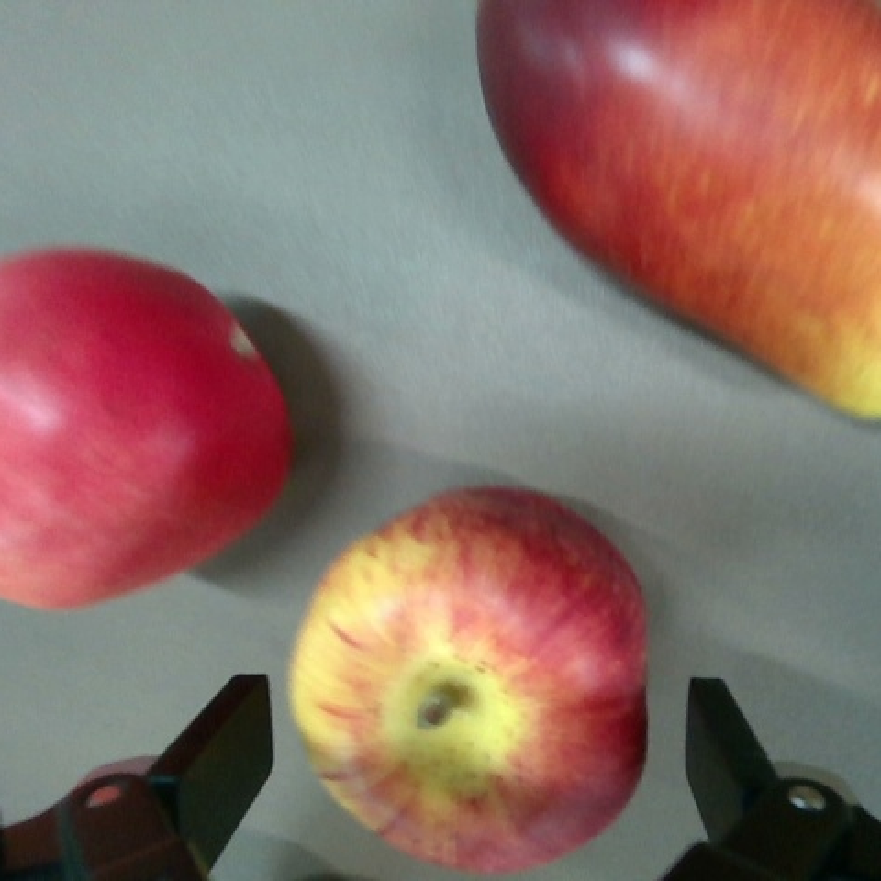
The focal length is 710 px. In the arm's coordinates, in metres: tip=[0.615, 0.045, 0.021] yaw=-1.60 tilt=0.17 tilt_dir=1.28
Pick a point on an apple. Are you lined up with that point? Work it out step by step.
Apple: at (468, 702)
Where the gripper would land: (478, 717)
Gap right in the picture ~ 0.007 m
Gap up in the picture ~ 0.018 m
Picture right, in the arm's axes = (cos(yaw), sin(yaw)) = (cos(-1.60), sin(-1.60)) = (-0.029, -1.000)
Picture up, in the arm's axes = (-sin(yaw), cos(yaw)) = (1.000, -0.029)
Move = gap right * picture right + gap up * picture up = 0.007 * (-0.029, -1.000) + 0.018 * (1.000, -0.029) = (0.018, -0.008) m
Goal = tip + move = (0.615, 0.045) + (0.018, -0.008) = (0.633, 0.037) m
Distance to move = sqrt(0.018**2 + (-0.008)**2) = 0.01970 m
Lined up (within 0.02 m)? 0.01970 < 0.02, so yes
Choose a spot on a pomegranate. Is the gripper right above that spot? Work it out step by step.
Pomegranate: at (94, 424)
Where the gripper would land: (478, 717)
Gap right in the picture ~ -0.062 m
Gap up in the picture ~ 0.069 m
Picture right, in the arm's axes = (cos(yaw), sin(yaw)) = (cos(-1.60), sin(-1.60)) = (-0.029, -1.000)
Picture up, in the arm's axes = (-sin(yaw), cos(yaw)) = (1.000, -0.029)
Move = gap right * picture right + gap up * picture up = -0.062 * (-0.029, -1.000) + 0.069 * (1.000, -0.029) = (0.071, 0.060) m
Goal = tip + move = (0.615, 0.045) + (0.071, 0.060) = (0.686, 0.105) m
Distance to move = sqrt(0.071**2 + 0.060**2) = 0.093 m
Lined up (within 0.02 m)? 0.093 >= 0.02, so no
